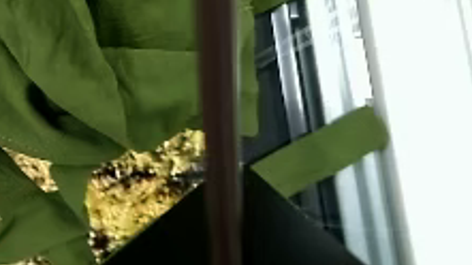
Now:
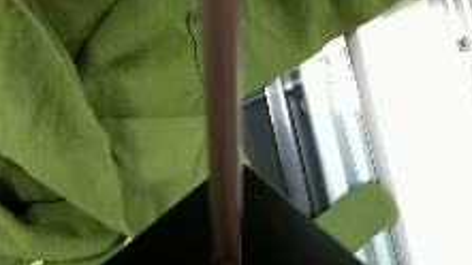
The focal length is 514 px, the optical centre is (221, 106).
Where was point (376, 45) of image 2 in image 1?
out of view
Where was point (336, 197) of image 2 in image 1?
[331, 119]
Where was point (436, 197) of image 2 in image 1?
[426, 128]
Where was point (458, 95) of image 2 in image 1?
[455, 34]
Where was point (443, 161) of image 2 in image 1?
[435, 95]
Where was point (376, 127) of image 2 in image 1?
[374, 57]
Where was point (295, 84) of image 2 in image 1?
[301, 12]
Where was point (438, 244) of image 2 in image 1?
[425, 171]
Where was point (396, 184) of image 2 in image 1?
[388, 112]
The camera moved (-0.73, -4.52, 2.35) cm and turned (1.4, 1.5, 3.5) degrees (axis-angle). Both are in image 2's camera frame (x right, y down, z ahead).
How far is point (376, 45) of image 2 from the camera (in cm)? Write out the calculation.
Same point in image 1: out of view, so can't triangulate
Estimated depth ≈ 34.5 cm
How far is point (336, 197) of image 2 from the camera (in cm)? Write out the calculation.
Same point in image 1: (331, 119)
Lens distortion: small
Without the rotation = (331, 119) rotated by (-1.4, -1.5, -3.5) degrees = (318, 125)
Disparity in y = 125 − 197 = -72 px
Pixels from centre = 125 − 106 = 19 px
Depth = (focal length × move down − pixels from centre × move ahead) ÷ disparity = (514 × (-4.52) − 19 × 2.35) ÷ (-72) = (-2323.28 − 44.65) ÷ (-72) = -2367.93 ÷ (-72) = 32.9 cm
